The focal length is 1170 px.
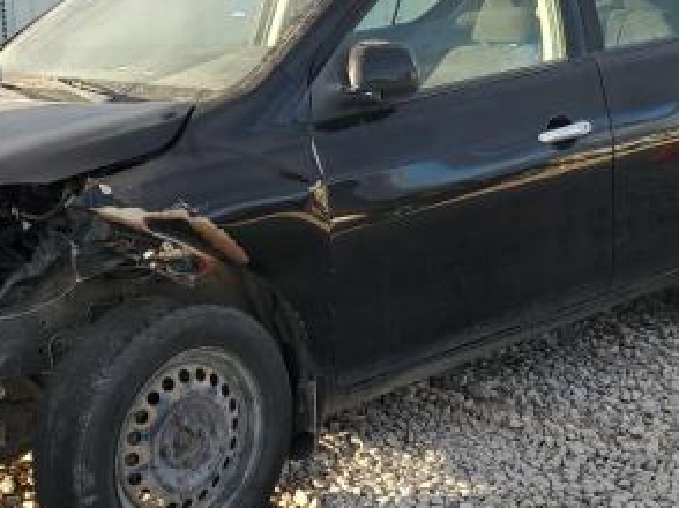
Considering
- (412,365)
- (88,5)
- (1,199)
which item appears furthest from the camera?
(88,5)

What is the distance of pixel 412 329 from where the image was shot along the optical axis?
359 centimetres

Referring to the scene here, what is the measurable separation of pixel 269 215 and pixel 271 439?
624 millimetres

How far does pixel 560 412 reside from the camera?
13.9 ft

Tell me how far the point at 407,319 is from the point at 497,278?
404 millimetres

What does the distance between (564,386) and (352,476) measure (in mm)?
1117

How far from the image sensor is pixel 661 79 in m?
4.37

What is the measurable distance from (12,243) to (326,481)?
126cm

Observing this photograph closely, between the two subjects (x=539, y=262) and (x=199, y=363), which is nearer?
(x=199, y=363)

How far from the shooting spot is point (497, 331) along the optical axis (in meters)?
3.88

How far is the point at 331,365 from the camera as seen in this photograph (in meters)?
3.40

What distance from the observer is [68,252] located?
9.65 feet

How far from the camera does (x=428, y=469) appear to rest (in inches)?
149

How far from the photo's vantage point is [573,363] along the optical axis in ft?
15.5

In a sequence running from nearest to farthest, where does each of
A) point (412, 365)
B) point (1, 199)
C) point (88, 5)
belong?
1. point (1, 199)
2. point (412, 365)
3. point (88, 5)

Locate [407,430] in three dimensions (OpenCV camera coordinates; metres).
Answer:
(0.23, 0.61, 4.08)

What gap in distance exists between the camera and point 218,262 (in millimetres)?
3103

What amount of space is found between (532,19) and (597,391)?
1413 mm

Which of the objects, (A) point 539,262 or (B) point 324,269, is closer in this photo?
(B) point 324,269

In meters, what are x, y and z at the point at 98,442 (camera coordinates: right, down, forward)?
(-0.59, 0.46, 2.87)

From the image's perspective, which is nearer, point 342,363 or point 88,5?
point 342,363

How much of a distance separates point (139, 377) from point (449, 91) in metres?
1.41

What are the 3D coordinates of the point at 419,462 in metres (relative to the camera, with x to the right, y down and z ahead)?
(0.26, 0.68, 3.83)
